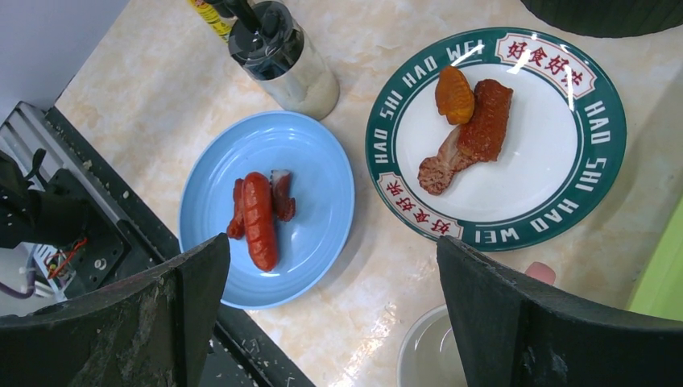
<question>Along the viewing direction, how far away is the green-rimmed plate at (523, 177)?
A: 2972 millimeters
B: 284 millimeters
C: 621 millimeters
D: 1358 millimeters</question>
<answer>B</answer>
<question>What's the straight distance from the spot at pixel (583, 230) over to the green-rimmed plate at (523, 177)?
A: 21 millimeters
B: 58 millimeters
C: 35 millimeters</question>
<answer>B</answer>
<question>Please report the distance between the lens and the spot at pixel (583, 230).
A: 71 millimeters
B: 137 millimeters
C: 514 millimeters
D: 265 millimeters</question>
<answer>D</answer>
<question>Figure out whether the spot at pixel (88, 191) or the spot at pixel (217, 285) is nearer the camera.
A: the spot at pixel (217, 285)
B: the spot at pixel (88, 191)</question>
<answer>A</answer>
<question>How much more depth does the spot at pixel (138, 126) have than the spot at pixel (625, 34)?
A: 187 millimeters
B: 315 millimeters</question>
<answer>A</answer>
